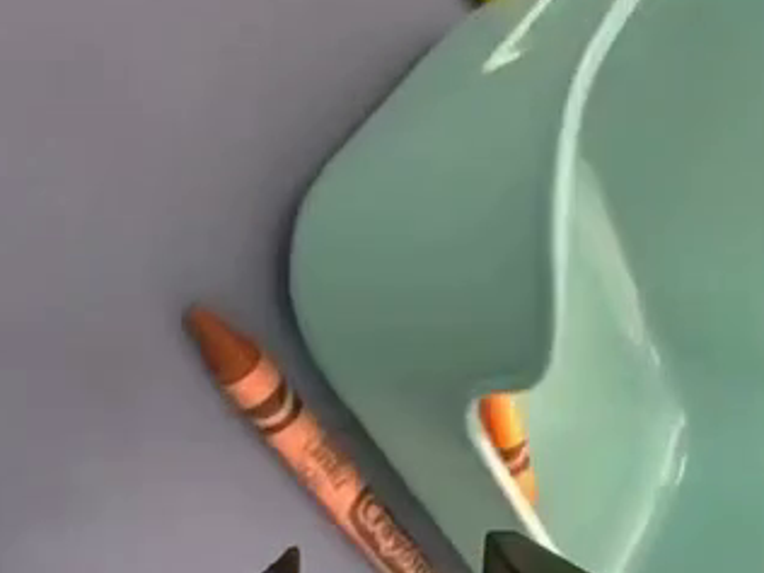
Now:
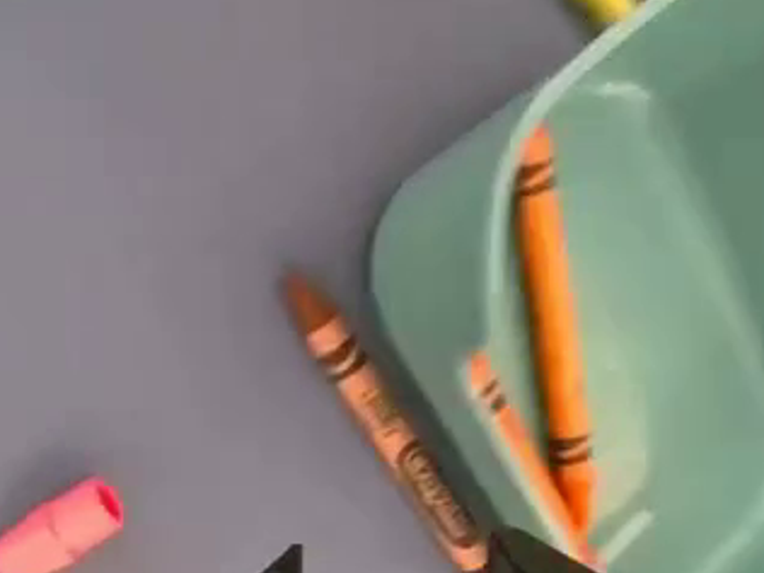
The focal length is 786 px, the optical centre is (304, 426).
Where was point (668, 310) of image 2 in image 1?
[567, 292]
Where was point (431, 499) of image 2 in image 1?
[389, 549]
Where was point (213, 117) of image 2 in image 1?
[73, 114]
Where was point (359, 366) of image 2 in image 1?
[295, 414]
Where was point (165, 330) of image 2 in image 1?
[52, 412]
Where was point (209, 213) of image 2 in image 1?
[86, 246]
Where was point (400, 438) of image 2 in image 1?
[352, 487]
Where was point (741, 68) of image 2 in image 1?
[643, 30]
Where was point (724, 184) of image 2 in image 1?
[615, 155]
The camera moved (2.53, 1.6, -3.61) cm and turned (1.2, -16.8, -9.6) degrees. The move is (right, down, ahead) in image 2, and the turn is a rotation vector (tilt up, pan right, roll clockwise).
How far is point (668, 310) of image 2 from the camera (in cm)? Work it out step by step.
In image 1: (567, 292)
Lens distortion: small
Without the rotation = (567, 292) rotated by (-1.2, 16.8, 9.6) degrees = (880, 363)
Parallax in x = 880 - 668 = 212 px
Pixels from centre = 880 - 304 = 576 px
Depth = (focal length × move right - pixels from centre × move ahead) / parallax = (786 × 2.53 - 576 × (-3.61)) / 212 = (1988.58 - (-2079.36)) / 212 = 4067.94 / 212 = 19.2 cm
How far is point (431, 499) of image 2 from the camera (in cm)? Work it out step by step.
In image 1: (389, 549)
Lens distortion: small
Without the rotation = (389, 549) rotated by (-1.2, 16.8, 9.6) degrees = (611, 610)
Parallax in x = 611 - 431 = 180 px
Pixels from centre = 611 - 304 = 307 px
Depth = (focal length × move right - pixels from centre × move ahead) / parallax = (786 × 2.53 - 307 × (-3.61)) / 180 = (1988.58 - (-1108.27)) / 180 = 3096.85 / 180 = 17.2 cm
